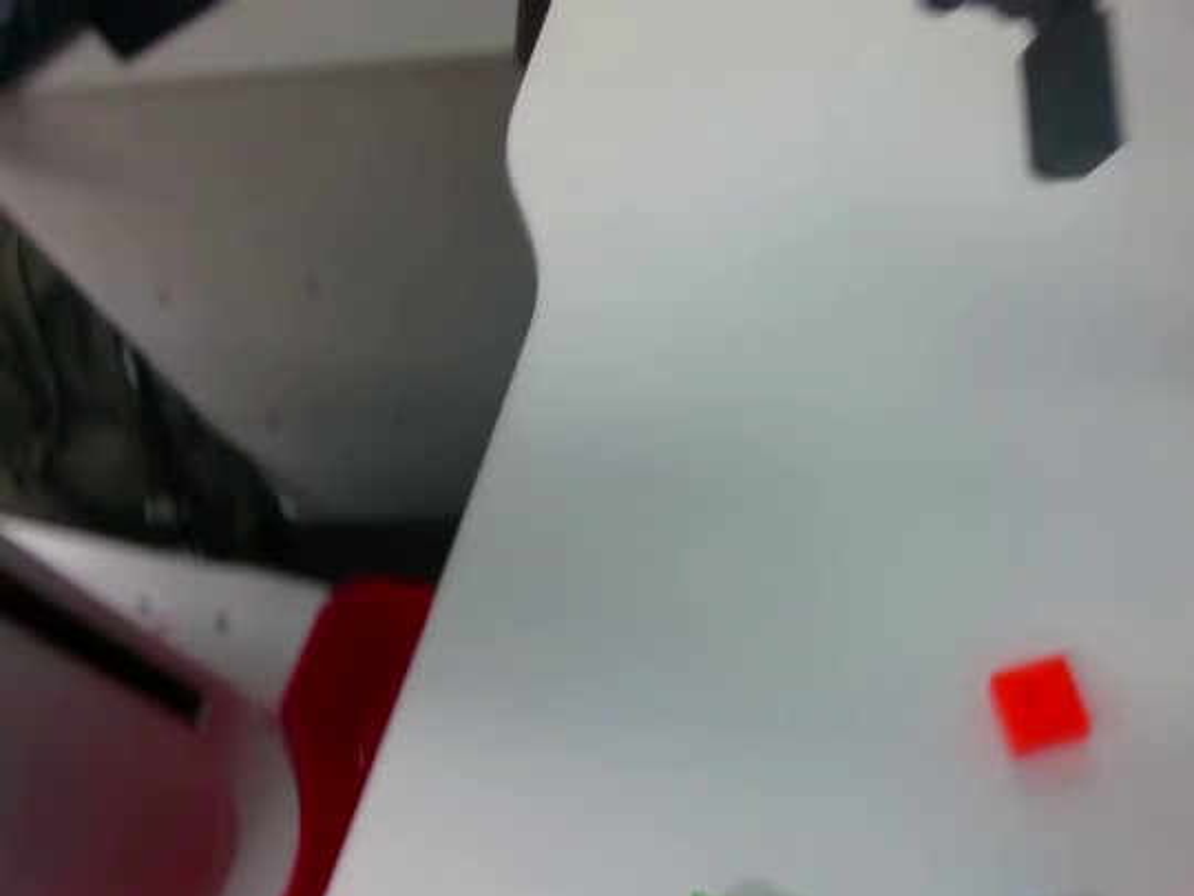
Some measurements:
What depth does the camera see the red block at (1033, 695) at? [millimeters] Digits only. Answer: 266
